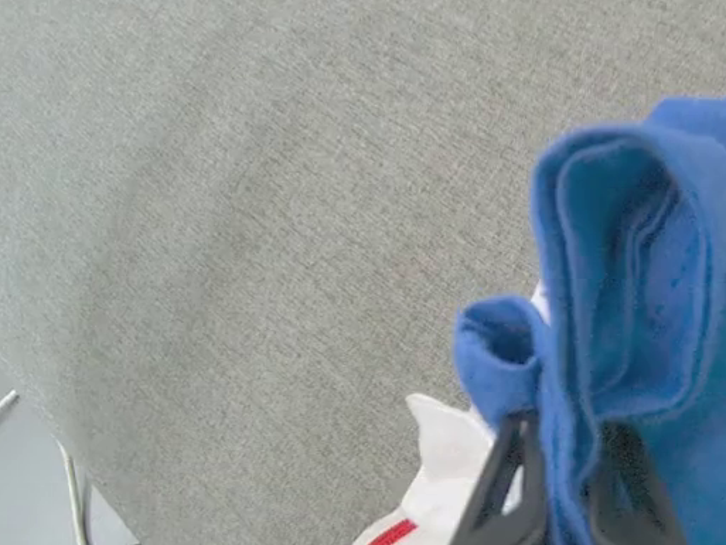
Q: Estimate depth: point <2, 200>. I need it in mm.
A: 361
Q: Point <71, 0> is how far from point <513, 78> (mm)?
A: 246
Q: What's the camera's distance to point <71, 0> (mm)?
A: 375
